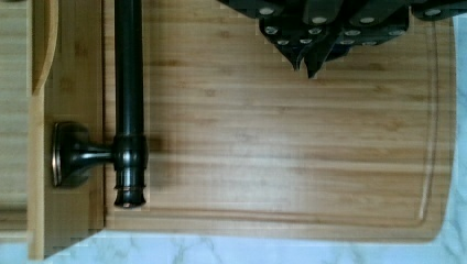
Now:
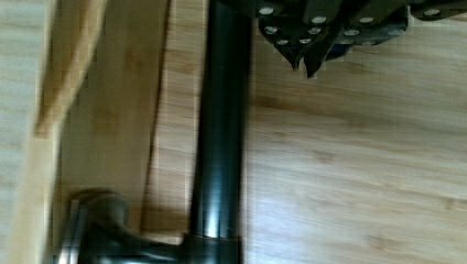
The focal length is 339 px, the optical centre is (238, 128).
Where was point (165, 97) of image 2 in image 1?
[107, 68]
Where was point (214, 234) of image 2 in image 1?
[128, 134]
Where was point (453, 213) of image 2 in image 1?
[286, 117]
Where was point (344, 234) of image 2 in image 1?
[225, 137]
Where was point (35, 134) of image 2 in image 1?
[32, 94]
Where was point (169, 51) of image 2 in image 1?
[107, 37]
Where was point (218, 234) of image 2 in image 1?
[130, 133]
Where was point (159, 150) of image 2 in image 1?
[108, 102]
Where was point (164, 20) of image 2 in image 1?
[100, 18]
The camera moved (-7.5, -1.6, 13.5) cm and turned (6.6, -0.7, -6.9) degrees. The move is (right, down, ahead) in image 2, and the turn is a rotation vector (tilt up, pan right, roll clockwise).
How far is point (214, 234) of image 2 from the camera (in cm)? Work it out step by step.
Match in image 1: (128, 134)
Lens distortion: small
Without the rotation = (128, 134) rotated by (-6.6, 0.7, 6.9) degrees = (130, 160)
Disparity in x = 130 − 214 = -84 px
Pixels from centre = 130 − 238 = -108 px
Depth = (focal length × move right − pixels from centre × move ahead) ÷ disparity = (339 × (-7.5) − (-108) × 13.5) ÷ (-84) = (-2542.5 − (-1458)) ÷ (-84) = -1084.5 ÷ (-84) = 12.9 cm
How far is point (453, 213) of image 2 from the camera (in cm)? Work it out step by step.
Match in image 1: (286, 117)
Lens distortion: small
Without the rotation = (286, 117) rotated by (-6.6, 0.7, 6.9) degrees = (289, 162)
Disparity in x = 289 − 453 = -164 px
Pixels from centre = 289 − 238 = 51 px
Depth = (focal length × move right − pixels from centre × move ahead) ÷ disparity = (339 × (-7.5) − 51 × 13.5) ÷ (-164) = (-2542.5 − 688.5) ÷ (-164) = -3231 ÷ (-164) = 19.7 cm
